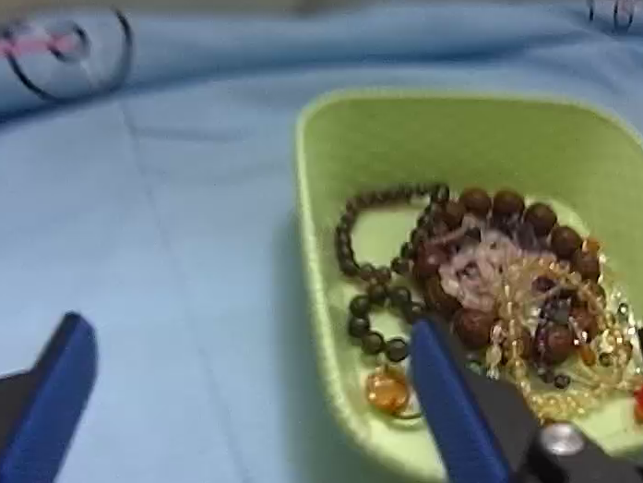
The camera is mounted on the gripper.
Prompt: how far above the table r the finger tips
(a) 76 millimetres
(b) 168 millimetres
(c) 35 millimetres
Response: (a) 76 millimetres

